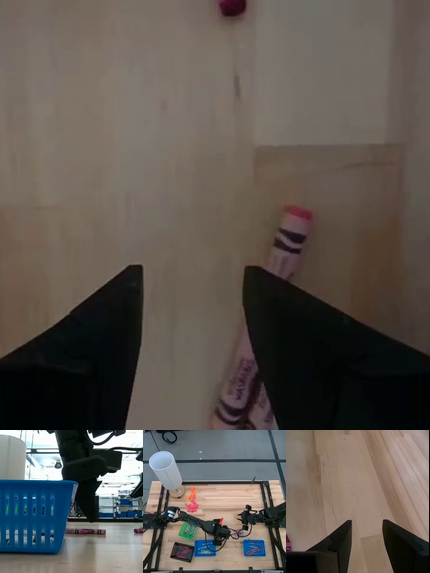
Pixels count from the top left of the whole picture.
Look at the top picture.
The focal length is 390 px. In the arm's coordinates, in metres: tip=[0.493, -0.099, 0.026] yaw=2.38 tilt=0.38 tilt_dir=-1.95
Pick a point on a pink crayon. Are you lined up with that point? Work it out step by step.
Pink crayon: at (239, 379)
Spot straight below the gripper: (201, 275)
Error right in the image ≈ 0.013 m
Error up in the image ≈ -0.034 m
Image right, in the arm's axes = (cos(yaw), sin(yaw)) = (cos(2.38), sin(2.38)) = (-0.724, 0.690)
Image up, in the arm's axes = (-sin(yaw), cos(yaw)) = (-0.690, -0.724)
Move = error right × image right + error up × image up = 0.013 × (-0.724, 0.690) + (-0.034) × (-0.690, -0.724) = (0.014, 0.034) m
Goal = tip + move = (0.493, -0.099) + (0.014, 0.034) = (0.507, -0.065) m
Length of the move = √(0.014² + 0.034²) = 0.037 m
Lined up (within 0.02 m)? 0.037 ≥ 0.02, so no
